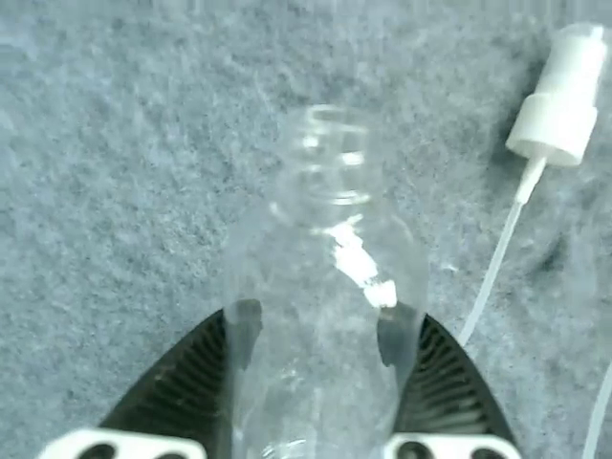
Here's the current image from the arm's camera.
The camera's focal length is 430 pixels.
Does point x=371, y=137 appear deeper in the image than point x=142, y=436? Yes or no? yes
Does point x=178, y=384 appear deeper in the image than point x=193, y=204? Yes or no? no
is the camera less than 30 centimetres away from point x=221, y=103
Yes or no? yes
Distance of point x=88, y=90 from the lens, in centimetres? 14.0
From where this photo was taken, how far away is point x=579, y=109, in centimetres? 13.6
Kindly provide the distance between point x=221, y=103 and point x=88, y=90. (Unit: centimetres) 4.2
